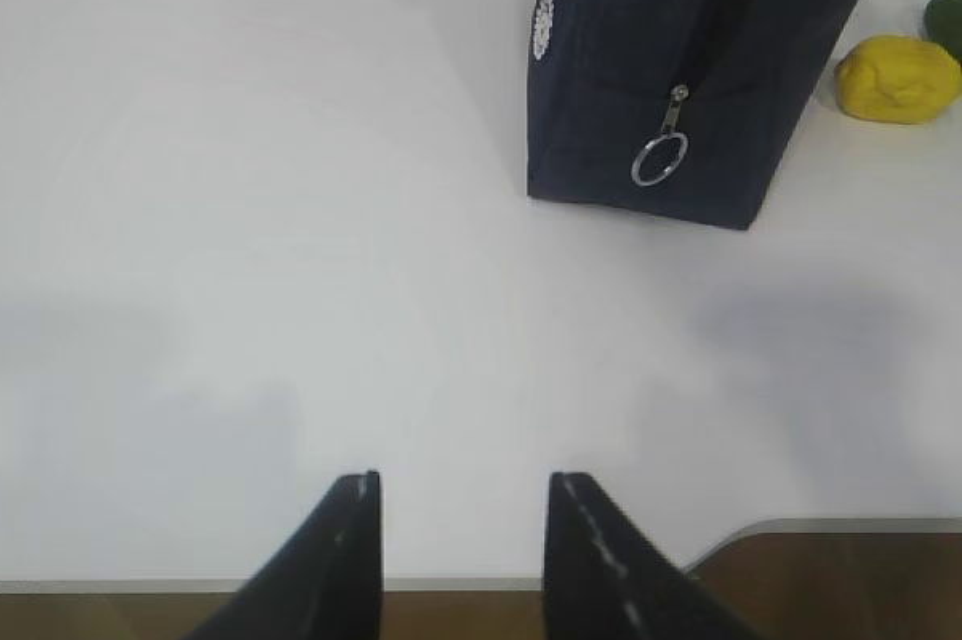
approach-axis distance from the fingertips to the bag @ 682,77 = 0.178 meters
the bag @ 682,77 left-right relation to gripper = right
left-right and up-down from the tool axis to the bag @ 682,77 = 0.074 meters right and 0.057 meters up
